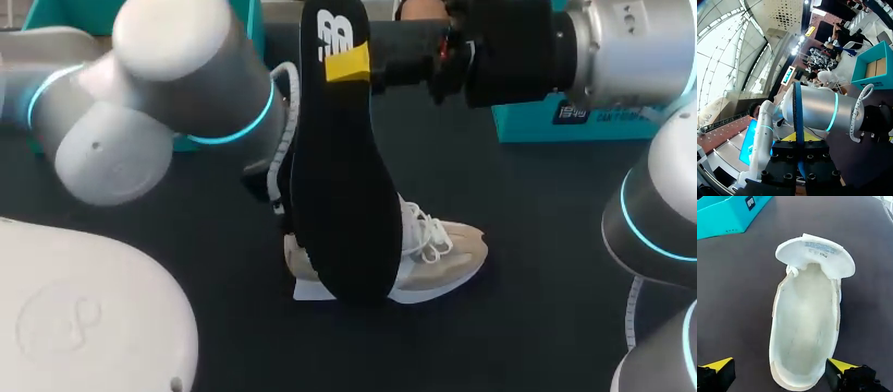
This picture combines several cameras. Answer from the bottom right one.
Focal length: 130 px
distance camera point <717, 346>
Answer:
8.8 inches.
Can you tell how far point <744, 255> is from the camera?
Answer:
12.6 inches.
Looking at this photo, what's the depth of point <869, 325>?
Answer:
9.2 inches.
Work out how far point <758, 247> is from the camera's viewpoint.
Answer:
12.9 inches.
What's the depth to point <849, 248>?
Answer:
12.5 inches.
How long would a straight line from point <744, 255> to point <869, 325> be?
Answer:
13.8 inches.
